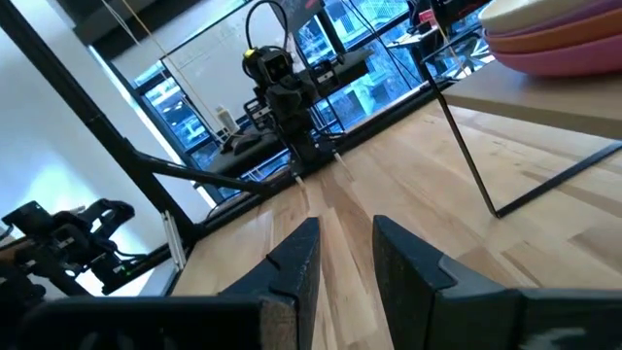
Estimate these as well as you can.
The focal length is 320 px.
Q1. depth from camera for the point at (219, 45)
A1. 294.6 cm.

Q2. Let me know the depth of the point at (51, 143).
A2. 183.6 cm.

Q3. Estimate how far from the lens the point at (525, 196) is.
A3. 33.2 cm.

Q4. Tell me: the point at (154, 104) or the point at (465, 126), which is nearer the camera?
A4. The point at (465, 126).

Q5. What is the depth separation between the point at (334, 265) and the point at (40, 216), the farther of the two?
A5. 29.4 cm.

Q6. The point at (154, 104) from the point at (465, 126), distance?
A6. 344.1 cm.

